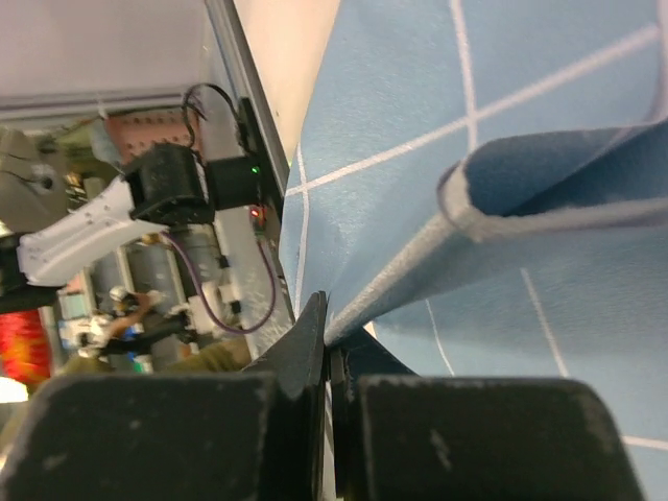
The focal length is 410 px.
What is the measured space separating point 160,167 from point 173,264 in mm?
3286

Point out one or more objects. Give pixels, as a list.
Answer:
- placemat (418, 63)

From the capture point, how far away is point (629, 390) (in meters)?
0.149

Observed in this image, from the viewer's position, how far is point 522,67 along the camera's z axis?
153mm

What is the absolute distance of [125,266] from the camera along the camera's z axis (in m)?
3.395

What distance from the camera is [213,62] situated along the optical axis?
632 millimetres

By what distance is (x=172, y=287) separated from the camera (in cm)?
341.4

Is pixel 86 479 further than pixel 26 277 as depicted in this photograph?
No

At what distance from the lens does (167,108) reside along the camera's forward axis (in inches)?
31.63

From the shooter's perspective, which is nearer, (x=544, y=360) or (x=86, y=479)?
(x=86, y=479)

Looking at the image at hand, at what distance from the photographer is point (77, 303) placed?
325.1 centimetres

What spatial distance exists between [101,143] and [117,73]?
16.6 cm

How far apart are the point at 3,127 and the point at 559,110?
866mm

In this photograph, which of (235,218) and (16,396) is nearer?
(235,218)

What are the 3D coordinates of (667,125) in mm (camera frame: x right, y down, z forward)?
(96, -36, 116)

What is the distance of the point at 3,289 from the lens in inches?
19.24

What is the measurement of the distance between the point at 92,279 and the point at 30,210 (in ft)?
9.808

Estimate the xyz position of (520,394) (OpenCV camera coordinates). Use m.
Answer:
(0.015, 0.012, 0.033)
